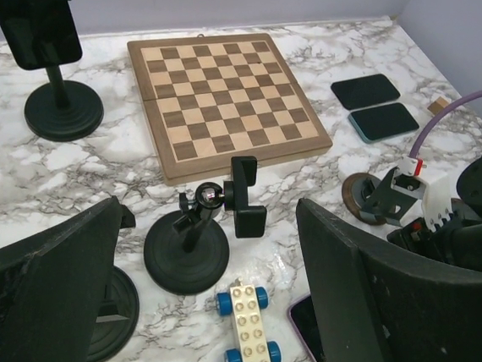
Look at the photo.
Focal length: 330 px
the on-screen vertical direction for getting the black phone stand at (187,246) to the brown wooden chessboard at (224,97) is up
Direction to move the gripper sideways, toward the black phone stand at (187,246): left.
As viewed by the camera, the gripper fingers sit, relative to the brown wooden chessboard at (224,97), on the left.
